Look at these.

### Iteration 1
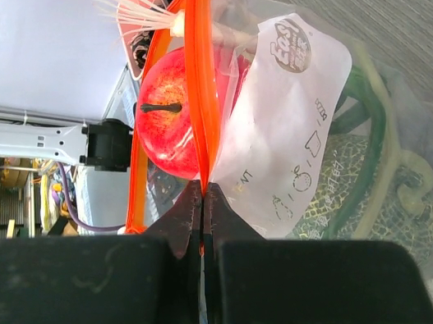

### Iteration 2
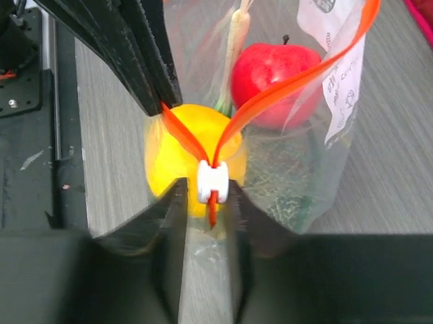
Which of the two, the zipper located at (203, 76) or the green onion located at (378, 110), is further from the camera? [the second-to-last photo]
The green onion
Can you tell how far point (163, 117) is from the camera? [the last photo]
14 cm
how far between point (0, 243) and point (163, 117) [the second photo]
11 cm
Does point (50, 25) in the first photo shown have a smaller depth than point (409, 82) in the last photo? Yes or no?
No
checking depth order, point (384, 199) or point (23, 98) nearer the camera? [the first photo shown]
Point (384, 199)
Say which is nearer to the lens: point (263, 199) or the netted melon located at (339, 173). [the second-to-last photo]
Point (263, 199)
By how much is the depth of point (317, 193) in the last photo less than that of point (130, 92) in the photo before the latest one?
40 cm
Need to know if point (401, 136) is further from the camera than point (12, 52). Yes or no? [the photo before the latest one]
No
